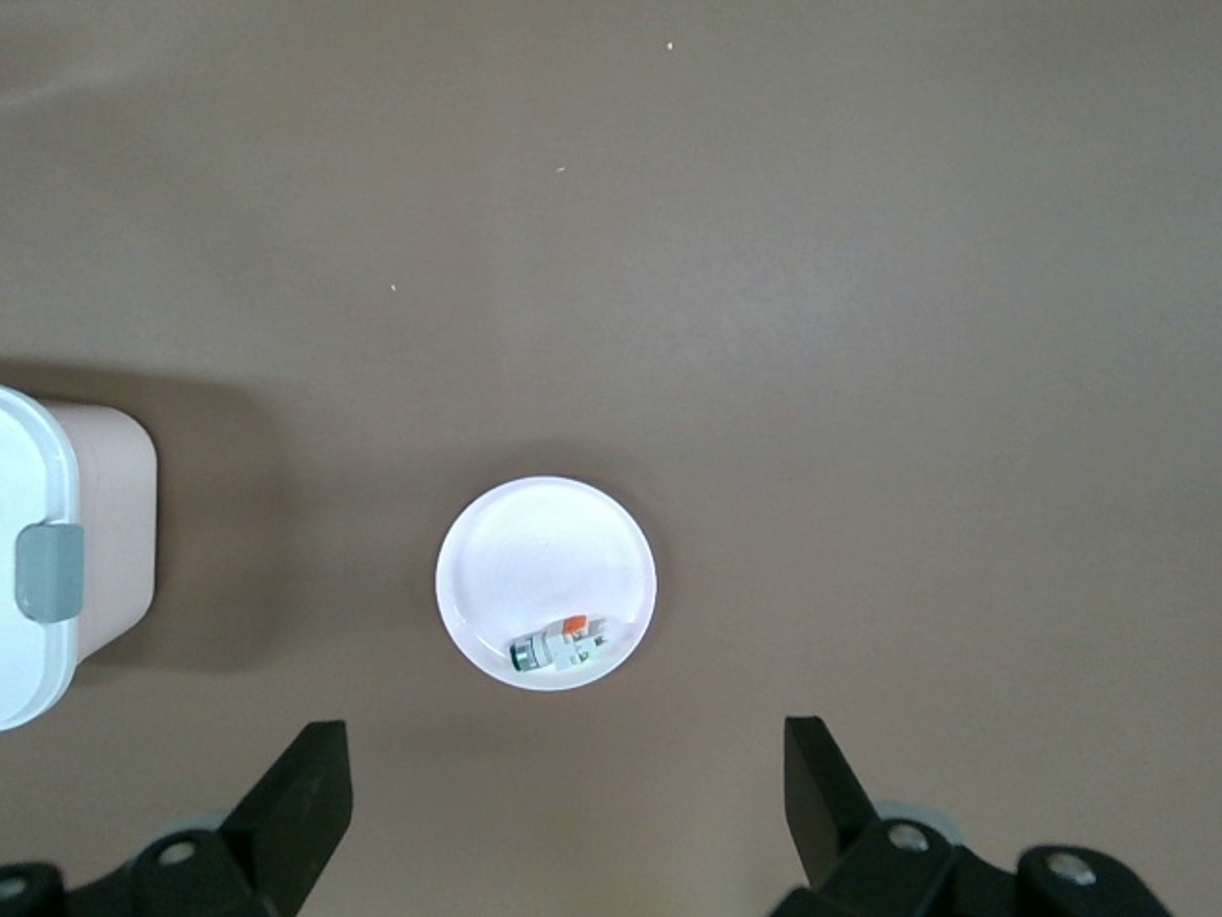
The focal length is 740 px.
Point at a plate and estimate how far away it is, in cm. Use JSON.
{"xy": [535, 554], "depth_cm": 62.8}
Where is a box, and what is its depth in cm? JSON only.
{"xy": [29, 574], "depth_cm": 47.3}
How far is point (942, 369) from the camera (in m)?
0.61
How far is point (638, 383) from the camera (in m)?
0.61
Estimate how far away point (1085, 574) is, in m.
0.63
